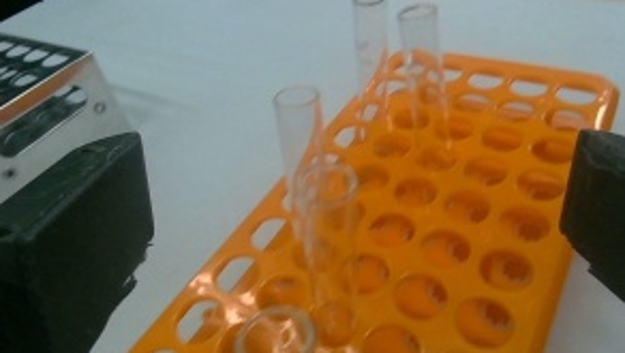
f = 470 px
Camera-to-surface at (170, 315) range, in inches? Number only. 7.0
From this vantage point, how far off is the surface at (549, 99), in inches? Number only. 8.8
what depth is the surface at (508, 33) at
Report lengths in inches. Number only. 14.2
